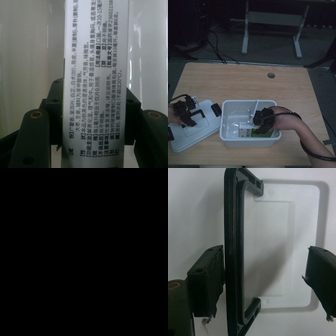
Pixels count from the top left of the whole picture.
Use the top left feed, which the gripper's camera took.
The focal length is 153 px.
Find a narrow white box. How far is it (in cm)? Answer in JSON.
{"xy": [94, 70], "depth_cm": 6.9}
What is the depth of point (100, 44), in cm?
6.9
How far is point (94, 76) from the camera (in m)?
0.069
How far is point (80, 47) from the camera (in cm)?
6.9
